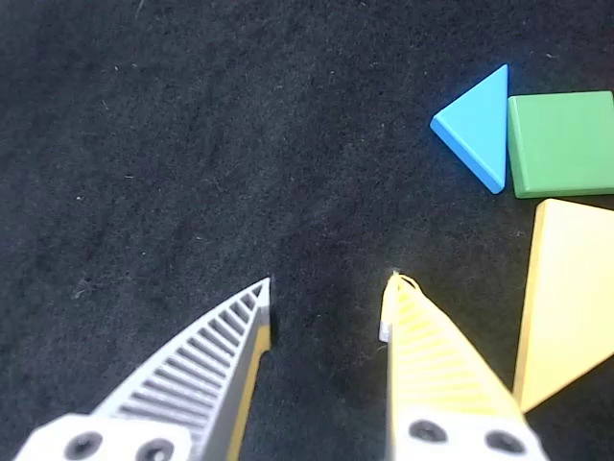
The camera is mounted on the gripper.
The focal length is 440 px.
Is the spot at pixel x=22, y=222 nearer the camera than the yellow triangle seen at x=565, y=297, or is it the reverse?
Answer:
The yellow triangle seen at x=565, y=297.
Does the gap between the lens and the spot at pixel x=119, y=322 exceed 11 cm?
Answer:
Yes.
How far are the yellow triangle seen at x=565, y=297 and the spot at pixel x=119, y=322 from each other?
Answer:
14.5 cm.
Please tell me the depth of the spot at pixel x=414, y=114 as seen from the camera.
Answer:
15.8 cm.
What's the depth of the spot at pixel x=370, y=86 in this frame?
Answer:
16.3 cm.
